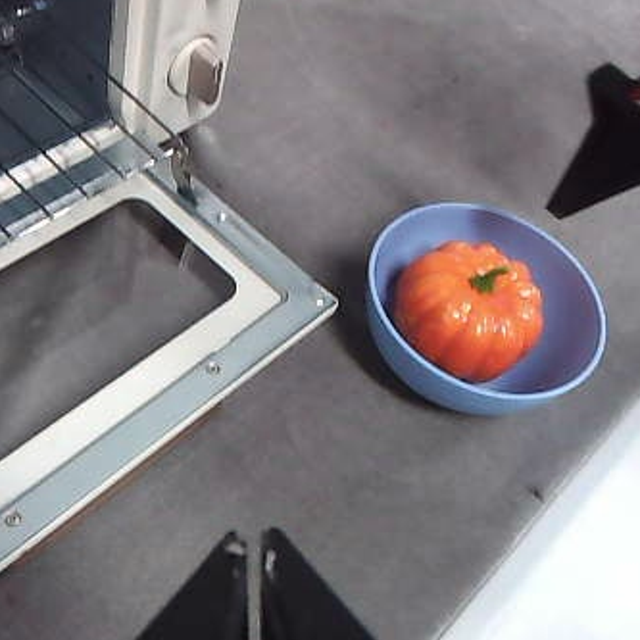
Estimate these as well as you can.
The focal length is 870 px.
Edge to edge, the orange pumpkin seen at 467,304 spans 7.9 cm.
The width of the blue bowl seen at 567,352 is 13.5 cm.
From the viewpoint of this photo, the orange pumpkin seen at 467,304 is 47.4 cm away.
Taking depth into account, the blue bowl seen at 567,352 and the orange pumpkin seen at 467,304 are 6.8 cm apart.
